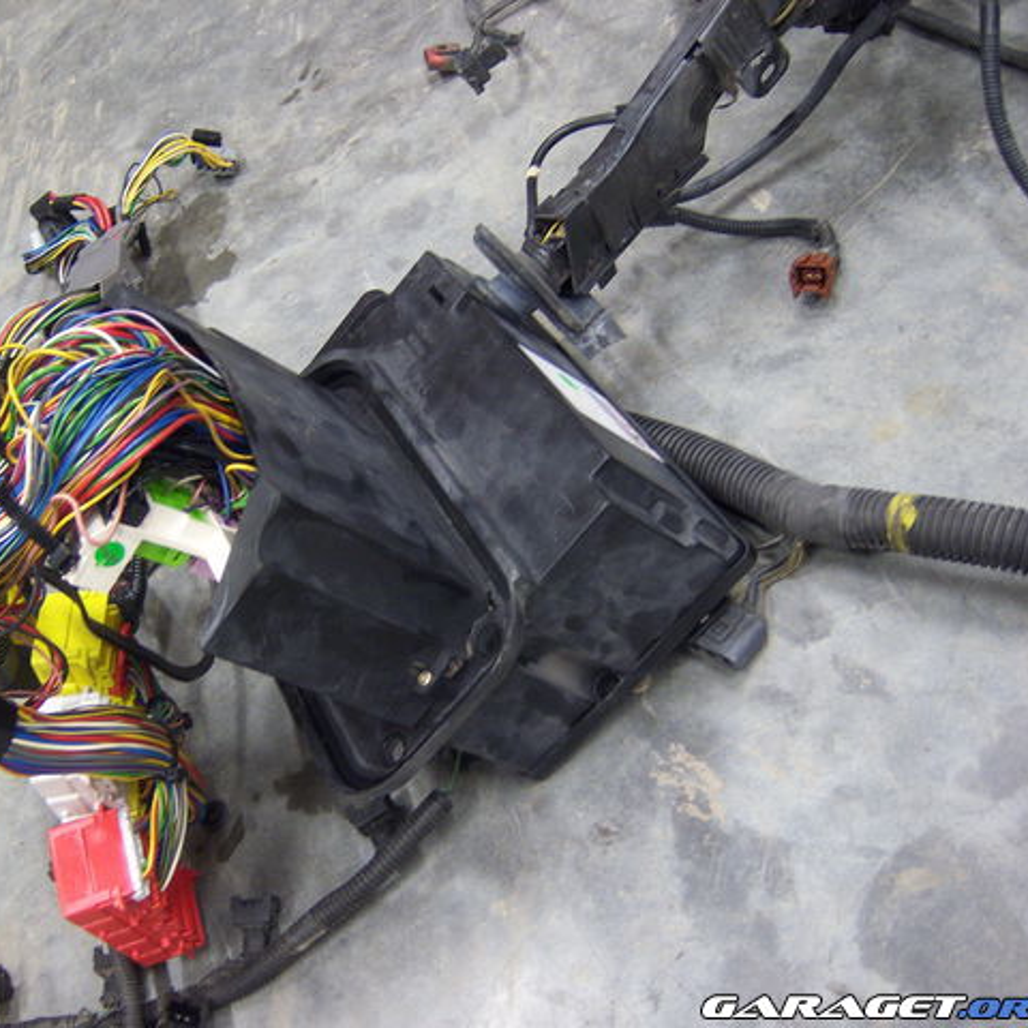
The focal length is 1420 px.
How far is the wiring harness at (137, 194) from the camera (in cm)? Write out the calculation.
Endpoints: (21, 257), (222, 135)
Real size ≈ 15.0 cm
Size in pixels = √((222 - 21)² + (257 - 135)²) = 235 px
Distance from the camera = focal length · real size / size in pixels = 1420 · 15.0 / 235 = 90.6 cm
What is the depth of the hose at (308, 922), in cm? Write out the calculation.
Endpoints: (198, 1009), (450, 810)
Real size ≈ 16.0 cm
Size in pixels = √((450 - 198)² + (1009 - 810)²) = 321 px
Distance from the camera = focal length · real size / size in pixels = 1420 · 16.0 / 321 = 70.8 cm
